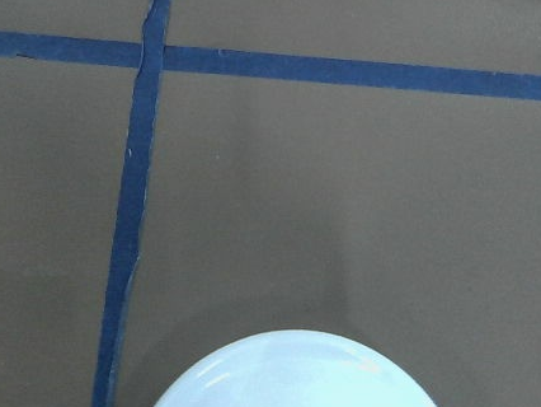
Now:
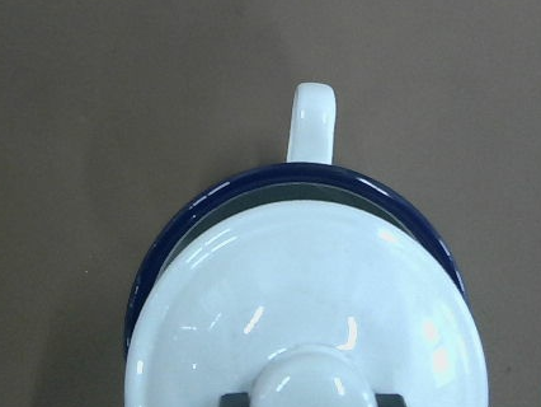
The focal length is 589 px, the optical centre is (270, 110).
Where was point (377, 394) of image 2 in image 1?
out of view
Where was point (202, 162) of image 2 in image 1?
out of view
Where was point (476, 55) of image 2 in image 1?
out of view
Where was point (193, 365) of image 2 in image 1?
out of view
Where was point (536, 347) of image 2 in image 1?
out of view
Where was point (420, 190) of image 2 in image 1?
out of view
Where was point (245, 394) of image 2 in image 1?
out of view
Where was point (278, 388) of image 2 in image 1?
out of view
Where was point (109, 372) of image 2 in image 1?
out of view
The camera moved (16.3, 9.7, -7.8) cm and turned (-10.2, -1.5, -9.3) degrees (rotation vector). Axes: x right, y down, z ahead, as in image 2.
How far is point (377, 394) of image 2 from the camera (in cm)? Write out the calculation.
In image 1: out of view, so can't triangulate
Depth by eye ≈ 13.8 cm
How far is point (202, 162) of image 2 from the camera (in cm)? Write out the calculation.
In image 1: out of view, so can't triangulate
Depth by eye ≈ 28.8 cm
